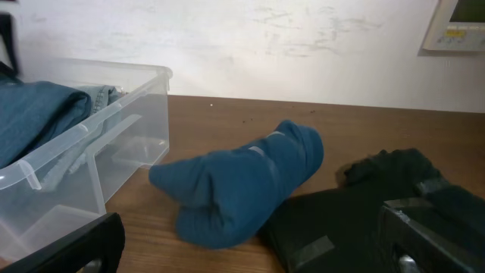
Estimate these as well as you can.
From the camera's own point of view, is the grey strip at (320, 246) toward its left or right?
right
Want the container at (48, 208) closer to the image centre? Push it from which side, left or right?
left
